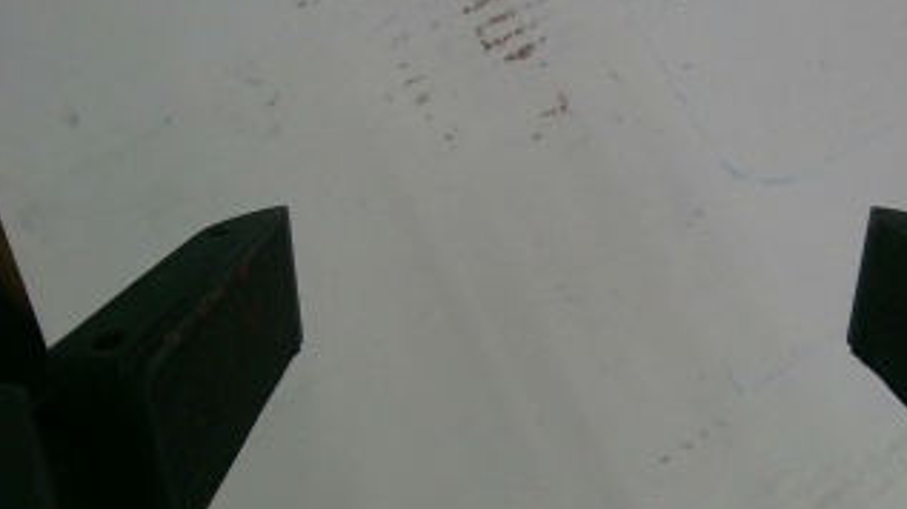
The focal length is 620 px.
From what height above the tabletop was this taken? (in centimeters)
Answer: 28.0 centimeters
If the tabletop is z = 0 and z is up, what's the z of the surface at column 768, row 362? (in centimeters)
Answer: 0.0 centimeters
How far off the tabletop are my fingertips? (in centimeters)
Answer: 17.0 centimeters
